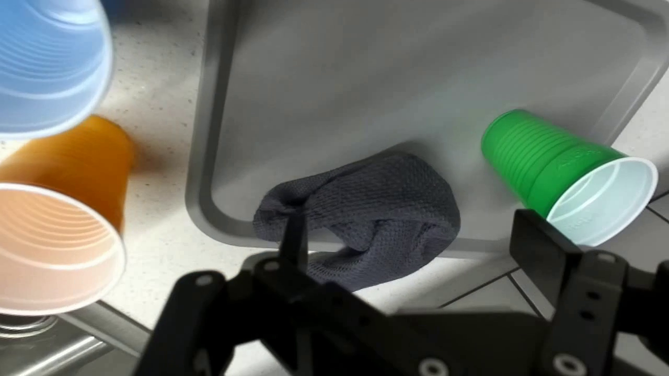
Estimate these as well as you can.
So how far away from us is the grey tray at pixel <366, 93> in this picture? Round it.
About 32 cm from the camera.
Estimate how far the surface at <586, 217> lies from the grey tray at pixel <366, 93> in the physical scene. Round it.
That's roughly 22 cm.
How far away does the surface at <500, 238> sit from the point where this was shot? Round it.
I'd estimate 48 cm.
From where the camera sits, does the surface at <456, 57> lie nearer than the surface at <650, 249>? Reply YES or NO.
YES.
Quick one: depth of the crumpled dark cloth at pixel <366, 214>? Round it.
I'd estimate 31 cm.
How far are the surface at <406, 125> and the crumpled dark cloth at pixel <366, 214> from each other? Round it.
I get 9 cm.
